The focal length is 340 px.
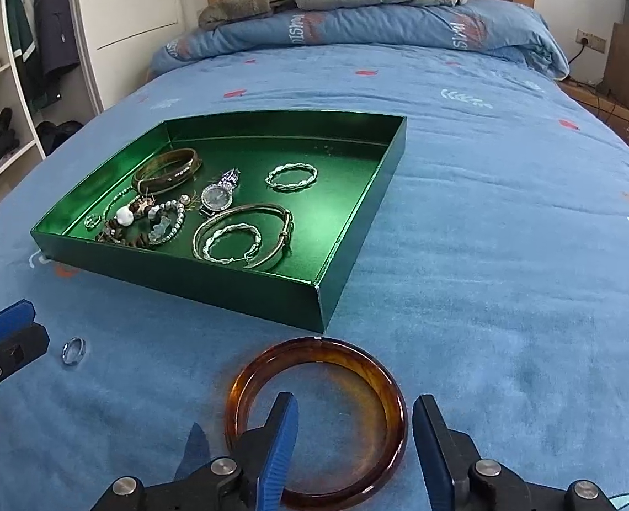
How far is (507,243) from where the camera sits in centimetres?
20.0

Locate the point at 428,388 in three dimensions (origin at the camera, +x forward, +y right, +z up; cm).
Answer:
(13.5, 5.0, -5.8)

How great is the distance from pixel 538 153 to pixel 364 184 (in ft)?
0.732

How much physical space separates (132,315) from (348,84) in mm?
490

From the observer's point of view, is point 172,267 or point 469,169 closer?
point 172,267

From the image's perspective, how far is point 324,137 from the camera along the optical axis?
32.5cm

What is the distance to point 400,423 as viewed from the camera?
118 mm

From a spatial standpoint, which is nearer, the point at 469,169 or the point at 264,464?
the point at 264,464

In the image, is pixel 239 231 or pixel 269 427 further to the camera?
pixel 239 231

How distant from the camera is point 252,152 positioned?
1.076 feet

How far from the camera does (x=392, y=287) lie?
0.590 feet

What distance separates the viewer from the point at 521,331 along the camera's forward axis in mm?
149

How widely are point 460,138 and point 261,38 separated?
1.041 meters

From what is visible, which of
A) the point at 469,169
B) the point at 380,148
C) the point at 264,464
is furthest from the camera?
the point at 380,148

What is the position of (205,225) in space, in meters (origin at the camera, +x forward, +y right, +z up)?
(0.231, -0.077, 0.023)

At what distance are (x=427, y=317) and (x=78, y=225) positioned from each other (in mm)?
333

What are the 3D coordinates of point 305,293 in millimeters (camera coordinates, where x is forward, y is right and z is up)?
(146, -4, -16)

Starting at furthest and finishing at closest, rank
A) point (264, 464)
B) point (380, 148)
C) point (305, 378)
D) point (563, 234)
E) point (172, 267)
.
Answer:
point (380, 148) → point (563, 234) → point (172, 267) → point (305, 378) → point (264, 464)

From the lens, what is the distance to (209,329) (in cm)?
17.1

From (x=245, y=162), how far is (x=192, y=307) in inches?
6.78

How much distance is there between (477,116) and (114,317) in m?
0.464

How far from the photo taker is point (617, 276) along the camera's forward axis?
6.61 inches

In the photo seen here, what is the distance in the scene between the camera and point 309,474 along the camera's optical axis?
0.114m
